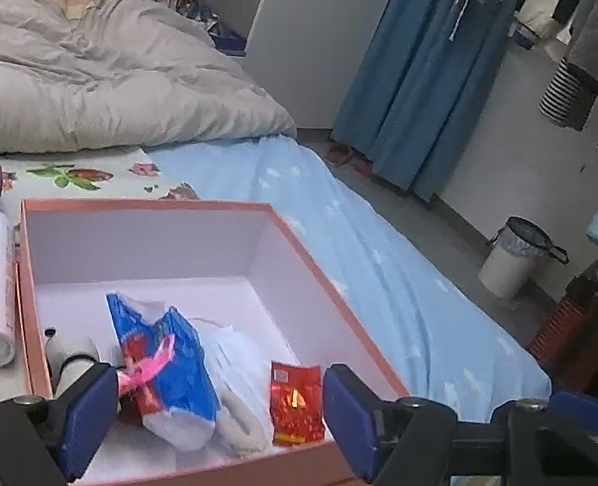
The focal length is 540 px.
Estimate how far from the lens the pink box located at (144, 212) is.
Somewhere near 23.3 inches.
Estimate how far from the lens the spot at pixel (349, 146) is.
Somewhere near 108.2 inches.
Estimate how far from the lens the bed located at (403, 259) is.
Somewhere near 36.3 inches.
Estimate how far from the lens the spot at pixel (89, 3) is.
Somewhere near 47.3 inches.
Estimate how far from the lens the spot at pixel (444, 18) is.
Somewhere near 87.0 inches.
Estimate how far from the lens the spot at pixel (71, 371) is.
Somewhere near 16.9 inches.
